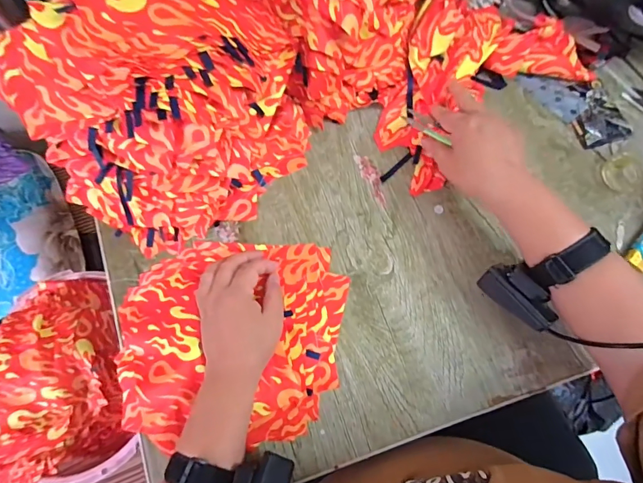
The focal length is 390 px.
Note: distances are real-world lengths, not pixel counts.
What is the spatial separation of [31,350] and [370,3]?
628 mm

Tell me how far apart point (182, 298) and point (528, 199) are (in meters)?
0.352

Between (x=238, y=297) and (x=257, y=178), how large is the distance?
15.5 cm

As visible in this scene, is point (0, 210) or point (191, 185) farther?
point (0, 210)

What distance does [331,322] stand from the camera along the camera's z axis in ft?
1.359

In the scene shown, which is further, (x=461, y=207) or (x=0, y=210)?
(x=0, y=210)

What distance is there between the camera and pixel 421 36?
48.0cm

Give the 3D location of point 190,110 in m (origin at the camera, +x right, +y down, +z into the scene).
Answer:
(-0.109, -0.109, 0.329)

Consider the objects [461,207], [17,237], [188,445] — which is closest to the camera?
[188,445]

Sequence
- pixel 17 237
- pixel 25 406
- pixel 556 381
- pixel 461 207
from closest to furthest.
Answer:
pixel 556 381 → pixel 461 207 → pixel 25 406 → pixel 17 237

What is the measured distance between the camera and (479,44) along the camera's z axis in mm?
455

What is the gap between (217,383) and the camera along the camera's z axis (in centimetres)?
35.2

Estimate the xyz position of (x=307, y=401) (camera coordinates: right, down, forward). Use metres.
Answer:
(-0.014, 0.160, 0.390)

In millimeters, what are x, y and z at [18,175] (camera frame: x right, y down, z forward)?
(-612, -132, 801)

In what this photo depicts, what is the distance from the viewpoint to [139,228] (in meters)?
0.445

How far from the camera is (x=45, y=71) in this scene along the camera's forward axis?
329 millimetres

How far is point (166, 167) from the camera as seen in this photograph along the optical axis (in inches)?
14.48

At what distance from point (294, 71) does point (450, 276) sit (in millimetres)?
285

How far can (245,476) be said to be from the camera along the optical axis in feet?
1.077

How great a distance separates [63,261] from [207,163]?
0.537 meters

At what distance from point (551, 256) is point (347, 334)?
0.205m

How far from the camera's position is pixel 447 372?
1.287 feet
